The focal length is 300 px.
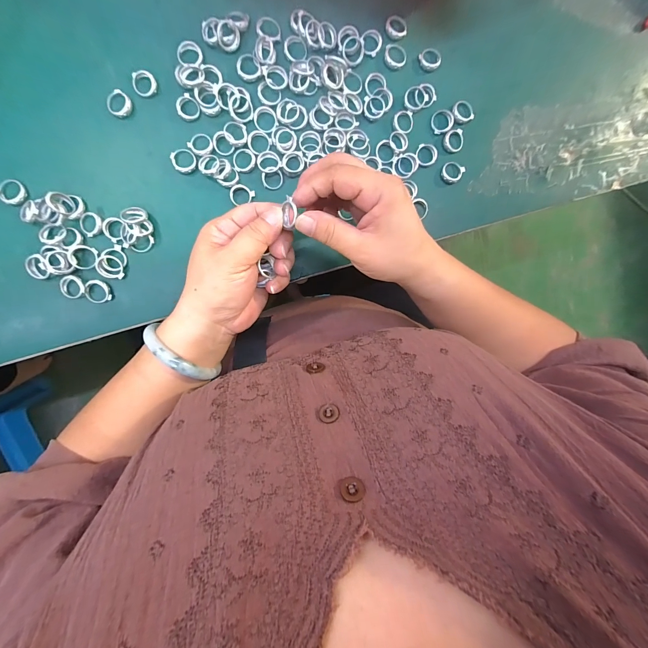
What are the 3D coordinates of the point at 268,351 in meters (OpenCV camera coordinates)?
(-0.054, 0.027, 0.289)

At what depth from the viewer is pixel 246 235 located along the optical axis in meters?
0.21

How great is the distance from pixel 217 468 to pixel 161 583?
0.05 metres

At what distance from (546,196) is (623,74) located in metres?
0.15

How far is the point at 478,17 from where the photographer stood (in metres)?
0.29

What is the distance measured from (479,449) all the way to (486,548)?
44 mm

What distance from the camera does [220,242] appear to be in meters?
0.22

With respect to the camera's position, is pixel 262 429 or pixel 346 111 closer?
pixel 262 429

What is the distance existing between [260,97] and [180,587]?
0.36 metres

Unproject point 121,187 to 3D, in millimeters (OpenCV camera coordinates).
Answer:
(-188, -127, 276)

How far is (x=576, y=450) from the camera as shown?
0.16m

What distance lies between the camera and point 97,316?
0.28 m

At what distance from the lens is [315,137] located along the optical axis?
28.4cm

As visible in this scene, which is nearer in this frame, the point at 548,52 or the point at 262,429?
the point at 262,429

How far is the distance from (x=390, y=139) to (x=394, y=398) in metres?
0.25

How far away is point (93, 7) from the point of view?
0.26 metres

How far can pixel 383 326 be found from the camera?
0.30 meters

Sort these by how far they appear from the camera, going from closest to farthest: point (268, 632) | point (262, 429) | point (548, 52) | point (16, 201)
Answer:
point (268, 632)
point (262, 429)
point (16, 201)
point (548, 52)

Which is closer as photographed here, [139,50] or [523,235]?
[139,50]

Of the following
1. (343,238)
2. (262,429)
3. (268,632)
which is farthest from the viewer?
(343,238)

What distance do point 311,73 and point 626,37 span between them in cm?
32.9

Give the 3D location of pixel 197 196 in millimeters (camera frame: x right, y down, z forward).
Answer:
(-119, -121, 282)

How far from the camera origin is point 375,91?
0.29 m
